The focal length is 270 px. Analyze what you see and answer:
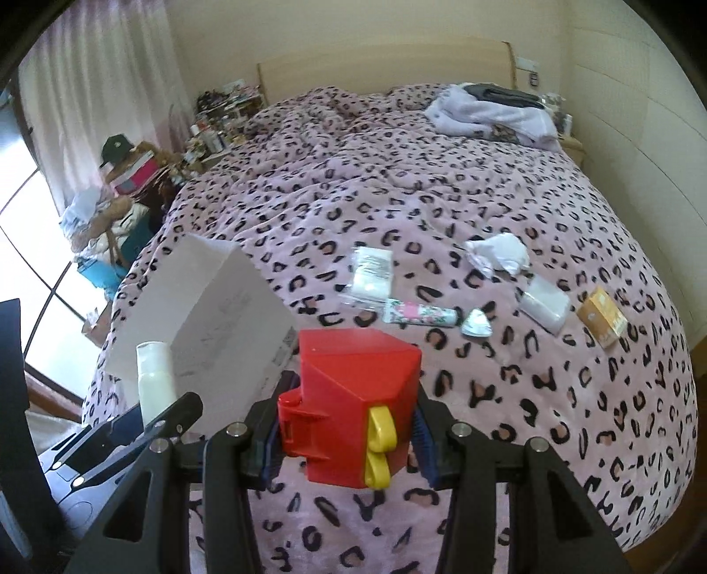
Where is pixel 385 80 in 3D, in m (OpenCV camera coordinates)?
(0.227, -1.344, 1.197)

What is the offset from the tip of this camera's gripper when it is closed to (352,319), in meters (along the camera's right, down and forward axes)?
(0.005, -0.016, 0.278)

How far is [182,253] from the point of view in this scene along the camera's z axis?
284mm

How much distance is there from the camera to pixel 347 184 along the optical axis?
0.613m

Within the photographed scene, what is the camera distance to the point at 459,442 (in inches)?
2.68

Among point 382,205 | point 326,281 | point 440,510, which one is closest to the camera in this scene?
point 440,510

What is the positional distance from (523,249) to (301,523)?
1.698ft

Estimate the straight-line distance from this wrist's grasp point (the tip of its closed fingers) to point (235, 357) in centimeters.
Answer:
20.4

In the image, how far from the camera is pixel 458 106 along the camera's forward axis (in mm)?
718

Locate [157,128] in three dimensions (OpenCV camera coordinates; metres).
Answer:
(-1.267, -1.173, 1.177)

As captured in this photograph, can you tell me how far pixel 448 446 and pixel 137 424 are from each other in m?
0.191

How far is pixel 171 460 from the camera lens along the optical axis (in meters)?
0.057

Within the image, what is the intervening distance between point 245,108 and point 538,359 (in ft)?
6.637

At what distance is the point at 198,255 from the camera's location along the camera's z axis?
0.297 meters

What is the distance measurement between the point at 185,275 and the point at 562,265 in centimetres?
60.4

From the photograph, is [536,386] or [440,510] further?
[536,386]

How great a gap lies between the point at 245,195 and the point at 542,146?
1.069 meters

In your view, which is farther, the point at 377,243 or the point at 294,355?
the point at 377,243

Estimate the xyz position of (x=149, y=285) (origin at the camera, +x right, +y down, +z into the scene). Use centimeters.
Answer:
(-23.2, -2.3, 25.6)

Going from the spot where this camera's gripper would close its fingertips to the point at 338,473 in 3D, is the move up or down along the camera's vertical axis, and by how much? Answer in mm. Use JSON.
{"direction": "down", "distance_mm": 20}

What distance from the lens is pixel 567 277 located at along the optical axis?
36.5cm

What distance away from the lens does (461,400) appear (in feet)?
1.030

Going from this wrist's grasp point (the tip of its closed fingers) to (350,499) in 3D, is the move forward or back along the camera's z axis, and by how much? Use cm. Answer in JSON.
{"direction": "forward", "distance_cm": 14.2}

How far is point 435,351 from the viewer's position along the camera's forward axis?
352mm

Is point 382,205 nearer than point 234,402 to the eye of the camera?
No

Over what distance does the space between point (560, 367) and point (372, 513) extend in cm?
32.4

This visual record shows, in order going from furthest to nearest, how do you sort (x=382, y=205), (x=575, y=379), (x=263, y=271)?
(x=382, y=205) > (x=263, y=271) > (x=575, y=379)
